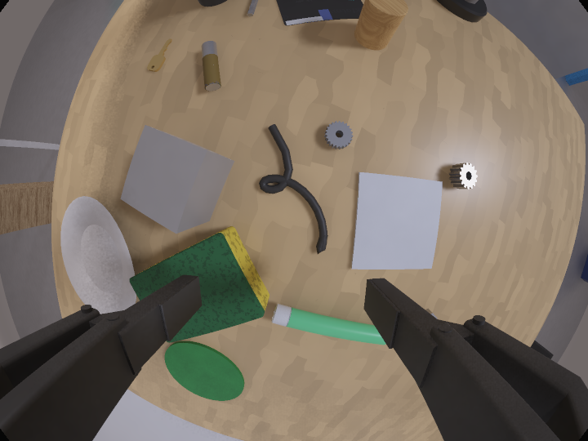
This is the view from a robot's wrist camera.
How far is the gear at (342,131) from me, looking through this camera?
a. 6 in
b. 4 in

a

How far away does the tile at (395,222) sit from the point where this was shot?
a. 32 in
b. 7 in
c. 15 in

b

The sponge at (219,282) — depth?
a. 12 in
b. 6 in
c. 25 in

b

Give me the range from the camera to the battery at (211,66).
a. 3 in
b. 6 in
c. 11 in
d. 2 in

b

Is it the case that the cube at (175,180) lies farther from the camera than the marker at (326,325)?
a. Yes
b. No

b

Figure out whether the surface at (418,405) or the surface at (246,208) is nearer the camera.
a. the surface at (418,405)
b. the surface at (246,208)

b

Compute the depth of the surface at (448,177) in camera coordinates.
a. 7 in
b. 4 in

a

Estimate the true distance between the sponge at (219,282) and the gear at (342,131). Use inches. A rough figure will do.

6 in

